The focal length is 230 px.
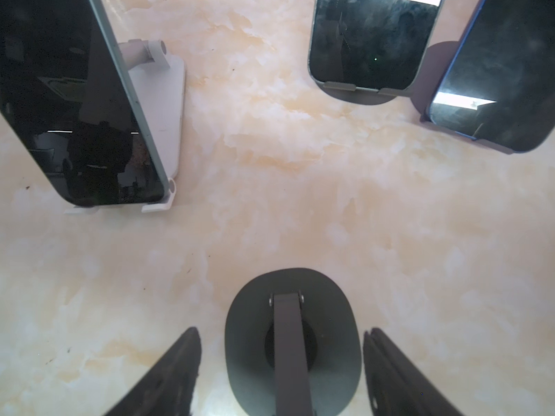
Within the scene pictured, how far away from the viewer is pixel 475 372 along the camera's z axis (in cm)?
13.4

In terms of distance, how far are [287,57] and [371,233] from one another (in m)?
0.157

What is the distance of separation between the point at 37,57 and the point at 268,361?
0.609 feet

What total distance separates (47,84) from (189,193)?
0.090m

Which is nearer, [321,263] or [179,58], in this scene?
[321,263]

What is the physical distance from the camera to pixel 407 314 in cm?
14.5

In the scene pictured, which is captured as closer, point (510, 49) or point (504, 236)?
point (510, 49)

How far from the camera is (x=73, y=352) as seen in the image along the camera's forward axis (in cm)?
15.3

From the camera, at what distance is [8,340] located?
157 mm

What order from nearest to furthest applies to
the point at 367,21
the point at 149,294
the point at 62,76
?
the point at 62,76 < the point at 367,21 < the point at 149,294

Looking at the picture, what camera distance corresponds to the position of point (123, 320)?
0.156 meters

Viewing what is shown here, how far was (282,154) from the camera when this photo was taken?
7.10 inches

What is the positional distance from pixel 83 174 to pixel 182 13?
0.180 m

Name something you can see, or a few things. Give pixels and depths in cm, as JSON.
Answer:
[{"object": "phone", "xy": [63, 106], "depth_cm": 12.3}, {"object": "dark grey stand", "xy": [248, 360], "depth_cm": 14.0}, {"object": "table", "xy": [317, 215], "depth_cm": 16.6}]

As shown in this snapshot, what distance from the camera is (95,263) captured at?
0.167 m

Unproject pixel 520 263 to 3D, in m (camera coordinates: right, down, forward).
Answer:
(0.157, 0.033, 0.148)

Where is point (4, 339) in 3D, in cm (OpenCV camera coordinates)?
(-18.1, 8.1, 15.8)

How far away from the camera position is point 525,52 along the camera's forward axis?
0.428ft
